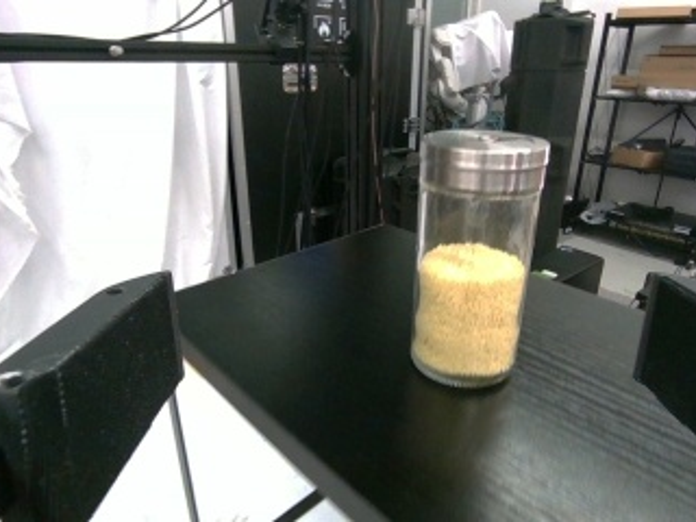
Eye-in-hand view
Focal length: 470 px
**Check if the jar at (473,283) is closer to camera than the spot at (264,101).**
Yes

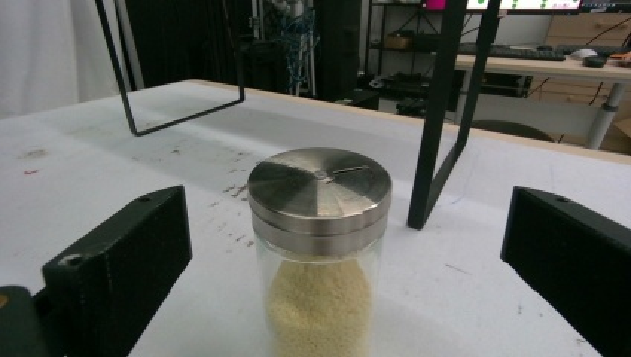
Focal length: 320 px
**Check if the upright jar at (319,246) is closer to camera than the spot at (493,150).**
Yes

